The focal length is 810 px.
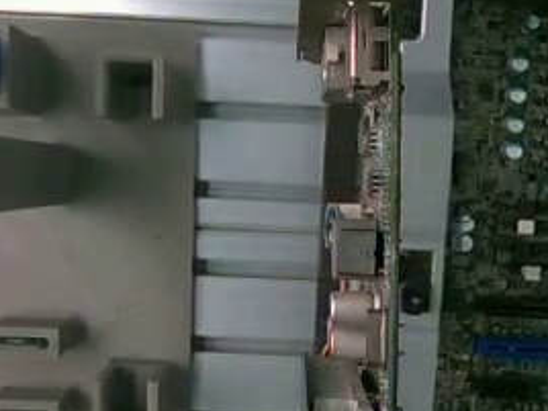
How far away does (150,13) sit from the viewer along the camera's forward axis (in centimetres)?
41.0

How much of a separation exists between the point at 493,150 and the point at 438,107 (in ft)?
0.512

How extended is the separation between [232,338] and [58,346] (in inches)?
3.40

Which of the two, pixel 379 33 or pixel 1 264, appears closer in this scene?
pixel 379 33

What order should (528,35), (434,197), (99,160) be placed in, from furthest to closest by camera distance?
(99,160) > (528,35) > (434,197)

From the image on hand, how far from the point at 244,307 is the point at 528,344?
14.4cm

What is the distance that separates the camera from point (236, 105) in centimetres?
41.1

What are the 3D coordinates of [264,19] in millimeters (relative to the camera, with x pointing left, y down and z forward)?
(4, -93, 408)

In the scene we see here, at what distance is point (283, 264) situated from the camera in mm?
413

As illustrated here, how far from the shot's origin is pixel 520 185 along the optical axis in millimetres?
387

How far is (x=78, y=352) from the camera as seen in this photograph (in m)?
0.412

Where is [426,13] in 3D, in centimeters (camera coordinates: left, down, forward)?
(-4.8, -6.0, 25.4)

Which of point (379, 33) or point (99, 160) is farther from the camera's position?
point (99, 160)

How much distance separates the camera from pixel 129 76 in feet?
1.248

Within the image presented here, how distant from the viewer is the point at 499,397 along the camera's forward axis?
38.9cm

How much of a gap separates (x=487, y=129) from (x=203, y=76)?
0.143 m

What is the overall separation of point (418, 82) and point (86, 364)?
0.246 metres

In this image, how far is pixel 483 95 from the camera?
386 mm

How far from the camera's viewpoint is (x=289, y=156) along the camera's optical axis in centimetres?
41.1

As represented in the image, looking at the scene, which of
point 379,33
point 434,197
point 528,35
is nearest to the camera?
point 379,33

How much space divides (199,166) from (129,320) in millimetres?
86

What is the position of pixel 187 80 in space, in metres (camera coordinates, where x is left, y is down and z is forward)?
(0.043, -0.061, 0.406)
